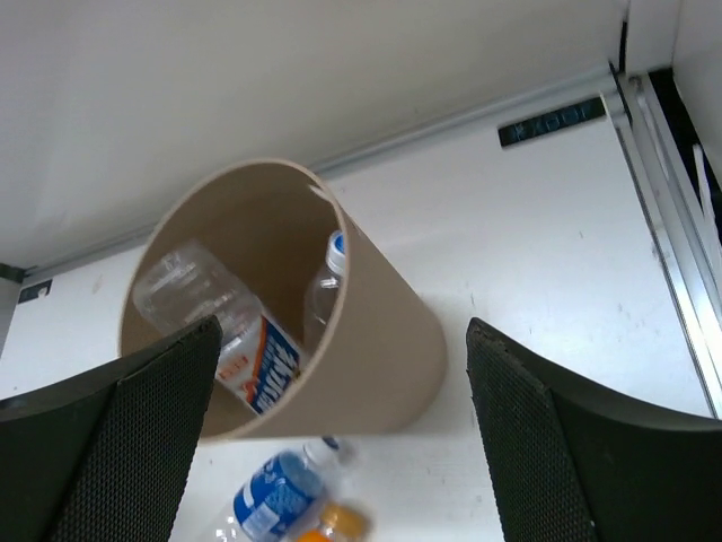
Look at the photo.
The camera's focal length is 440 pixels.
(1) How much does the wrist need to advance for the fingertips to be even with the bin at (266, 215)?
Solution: ~18.5 centimeters.
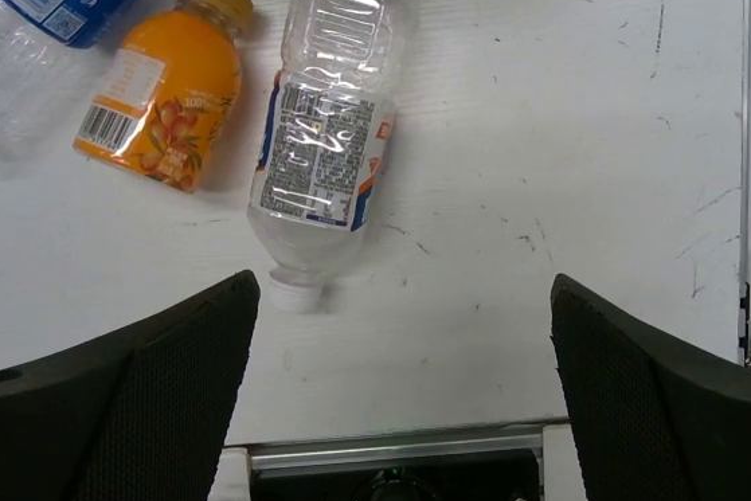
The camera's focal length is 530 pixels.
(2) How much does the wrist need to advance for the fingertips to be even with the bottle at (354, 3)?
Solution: ~17.3 centimeters.
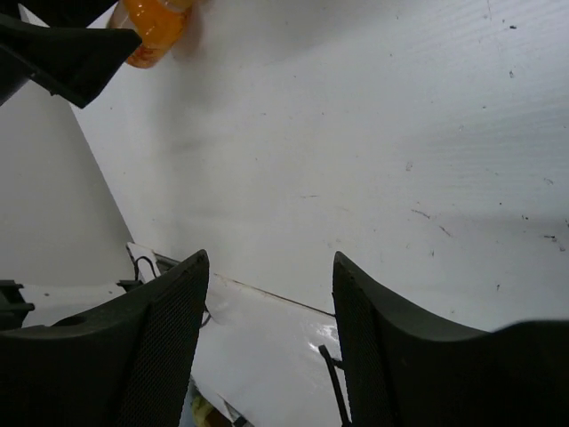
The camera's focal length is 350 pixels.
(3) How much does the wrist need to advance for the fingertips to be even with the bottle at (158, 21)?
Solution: ~29.0 centimeters.
